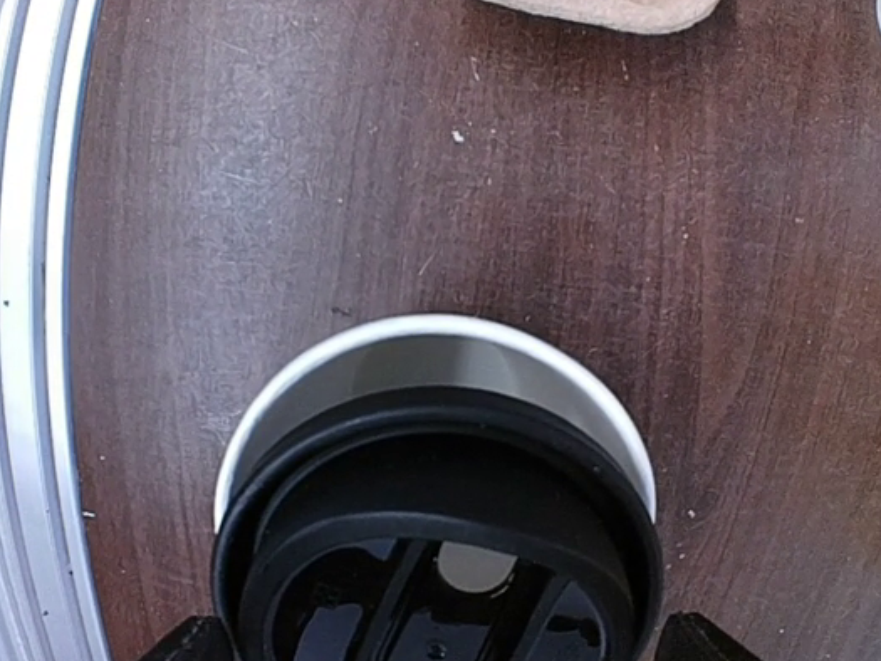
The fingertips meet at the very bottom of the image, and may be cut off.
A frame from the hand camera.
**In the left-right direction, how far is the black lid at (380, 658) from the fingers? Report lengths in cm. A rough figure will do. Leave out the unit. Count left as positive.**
1

